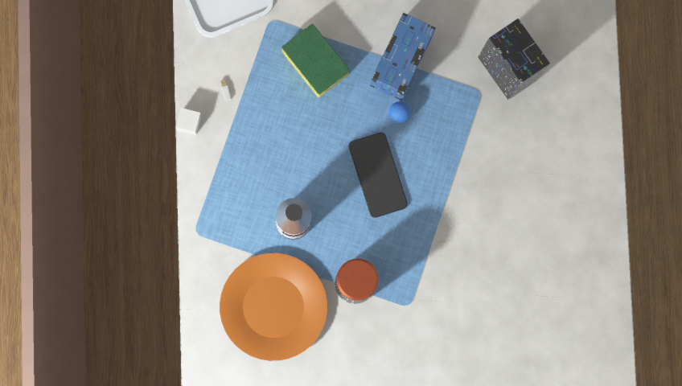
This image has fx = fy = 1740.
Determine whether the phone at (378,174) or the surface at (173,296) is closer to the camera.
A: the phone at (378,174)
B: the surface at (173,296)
A
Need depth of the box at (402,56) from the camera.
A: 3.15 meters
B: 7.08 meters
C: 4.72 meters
A
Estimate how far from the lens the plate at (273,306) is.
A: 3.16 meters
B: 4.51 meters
A
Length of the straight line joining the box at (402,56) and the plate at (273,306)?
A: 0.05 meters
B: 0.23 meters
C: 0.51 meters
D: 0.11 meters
C
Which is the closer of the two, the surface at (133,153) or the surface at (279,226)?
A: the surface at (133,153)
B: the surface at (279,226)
B
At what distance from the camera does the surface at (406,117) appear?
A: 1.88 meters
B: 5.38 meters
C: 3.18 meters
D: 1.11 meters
C
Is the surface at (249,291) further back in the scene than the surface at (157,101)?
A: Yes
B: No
B
